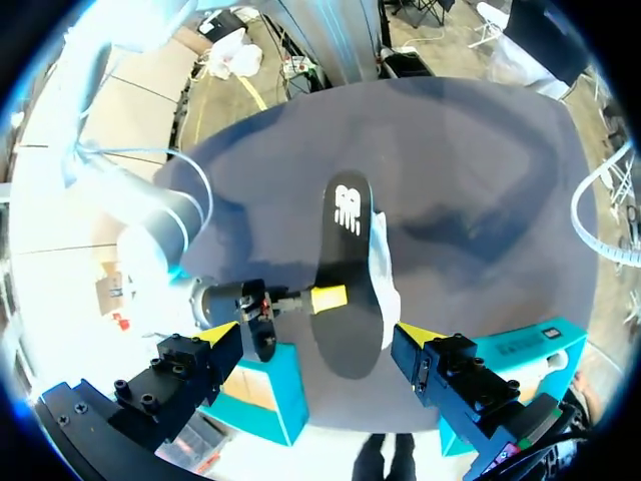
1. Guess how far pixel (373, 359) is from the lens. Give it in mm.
approximately 230mm
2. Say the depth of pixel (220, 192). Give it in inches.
approximately 22.0in
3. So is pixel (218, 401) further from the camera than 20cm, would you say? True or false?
true
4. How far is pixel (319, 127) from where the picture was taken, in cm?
approximately 45.1cm
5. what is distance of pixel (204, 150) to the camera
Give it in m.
approximately 0.579m
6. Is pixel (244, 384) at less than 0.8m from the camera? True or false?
true
